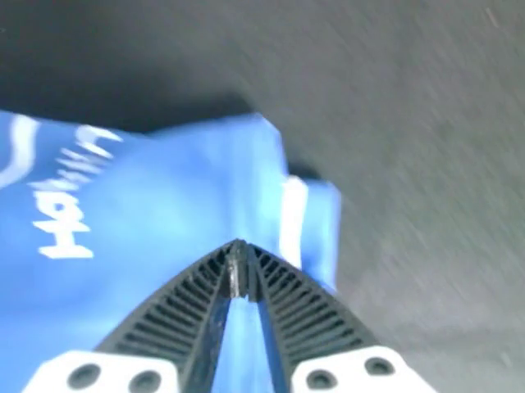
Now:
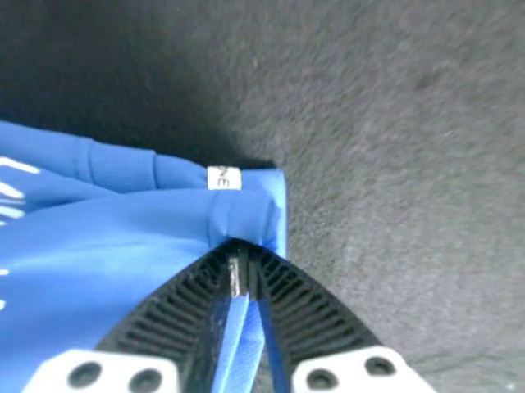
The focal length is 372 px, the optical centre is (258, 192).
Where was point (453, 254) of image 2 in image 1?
[473, 261]
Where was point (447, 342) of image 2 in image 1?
[469, 334]
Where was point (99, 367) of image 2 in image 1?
on the gripper
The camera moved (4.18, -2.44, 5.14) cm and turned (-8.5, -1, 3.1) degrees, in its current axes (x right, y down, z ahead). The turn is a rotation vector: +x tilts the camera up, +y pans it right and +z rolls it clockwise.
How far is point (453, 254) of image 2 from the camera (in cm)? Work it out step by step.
In image 1: (473, 261)
Lens distortion: small
With the camera's turn undone = (473, 261) rotated by (8.5, 1, -3.1) degrees = (481, 194)
Parallax in y = 194 − 254 = -60 px
Pixels from centre = 194 − 192 = 2 px
Depth = (focal length × move down − pixels from centre × move ahead) / parallax = (372 × (-2.44) − 2 × 5.14) / (-60) = (-907.68 − 10.28) / (-60) = -917.96 / (-60) = 15.3 cm
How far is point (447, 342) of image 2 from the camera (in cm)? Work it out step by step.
In image 1: (469, 334)
Lens distortion: small
With the camera's turn undone = (469, 334) rotated by (8.5, 1, -3.1) degrees = (474, 264)
Parallax in y = 264 − 342 = -78 px
Pixels from centre = 264 − 192 = 72 px
Depth = (focal length × move down − pixels from centre × move ahead) / parallax = (372 × (-2.44) − 72 × 5.14) / (-78) = (-907.68 − 370.08) / (-78) = -1277.76 / (-78) = 16.4 cm
